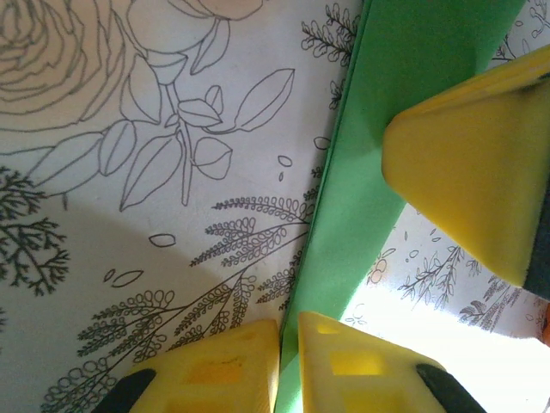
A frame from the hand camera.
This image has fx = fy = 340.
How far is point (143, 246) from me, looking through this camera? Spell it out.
Seven centimetres
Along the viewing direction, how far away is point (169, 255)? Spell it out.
Seven centimetres
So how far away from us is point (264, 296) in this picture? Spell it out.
Nine centimetres
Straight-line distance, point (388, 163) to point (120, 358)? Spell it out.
Eight centimetres
